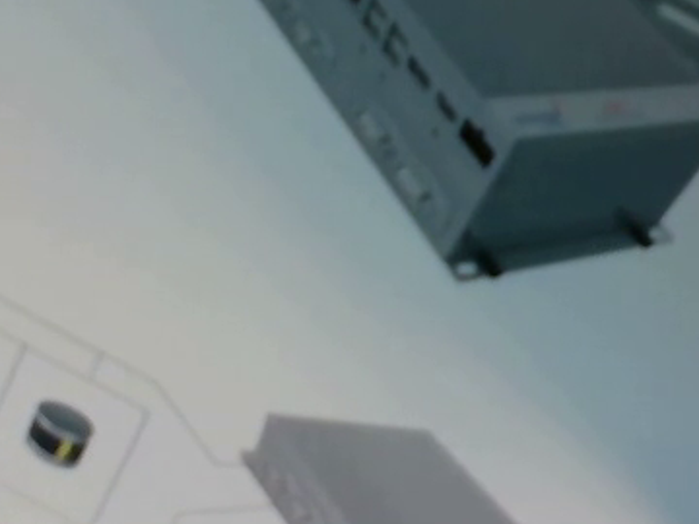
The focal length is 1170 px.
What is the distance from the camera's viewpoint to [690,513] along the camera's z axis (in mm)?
126

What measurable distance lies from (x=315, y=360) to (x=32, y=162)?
38 mm

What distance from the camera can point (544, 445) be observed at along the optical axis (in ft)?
0.419

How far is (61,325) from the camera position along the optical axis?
0.439 ft

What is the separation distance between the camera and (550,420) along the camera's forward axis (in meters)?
0.127

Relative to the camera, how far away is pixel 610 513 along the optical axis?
12.8cm

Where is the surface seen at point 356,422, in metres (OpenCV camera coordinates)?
(0.001, 0.018, 0.131)

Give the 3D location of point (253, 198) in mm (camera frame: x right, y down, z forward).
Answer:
(-10, -7, 127)

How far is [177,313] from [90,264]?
0.011 meters

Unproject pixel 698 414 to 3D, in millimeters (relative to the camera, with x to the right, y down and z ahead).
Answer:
(37, 16, 124)

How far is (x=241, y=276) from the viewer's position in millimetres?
129

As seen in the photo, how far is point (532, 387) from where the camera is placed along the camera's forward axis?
0.416 ft

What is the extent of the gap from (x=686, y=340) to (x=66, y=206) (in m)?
0.068

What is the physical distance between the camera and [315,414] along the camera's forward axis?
13.1 cm

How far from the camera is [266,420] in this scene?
0.132 meters
